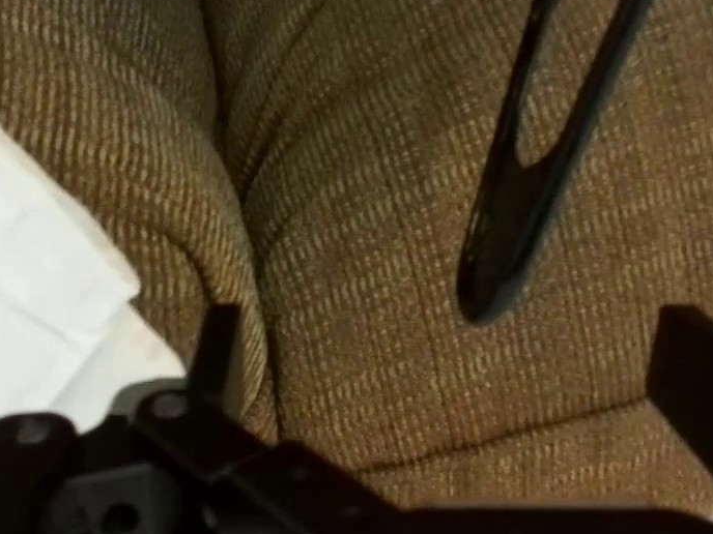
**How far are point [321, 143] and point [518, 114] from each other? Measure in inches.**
Approx. 3.4 in

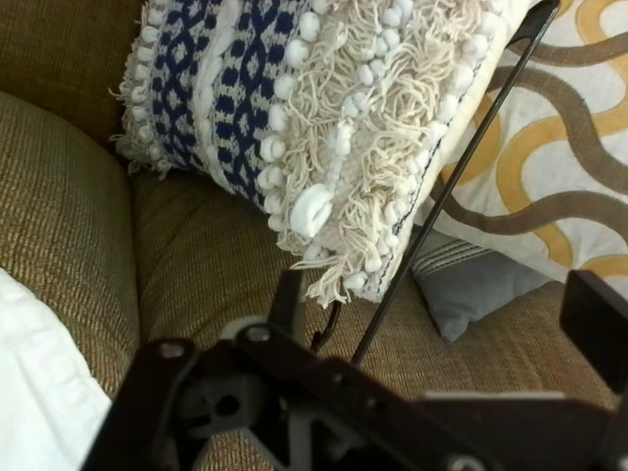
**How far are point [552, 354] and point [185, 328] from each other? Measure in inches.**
Approx. 16.8 in

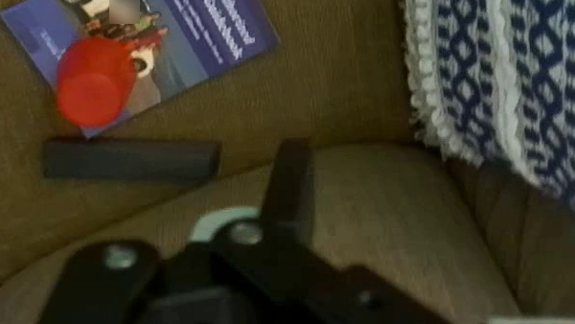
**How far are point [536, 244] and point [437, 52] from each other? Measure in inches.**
Approx. 9.0 in

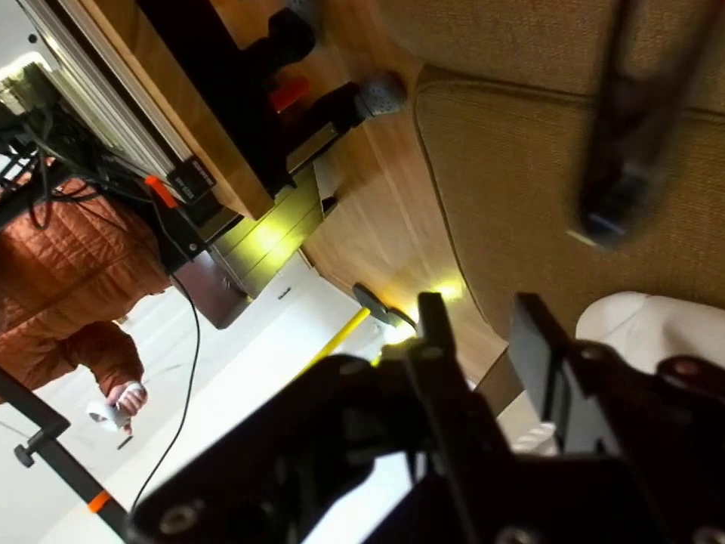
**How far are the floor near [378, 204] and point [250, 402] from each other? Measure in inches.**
Approx. 75.6 in

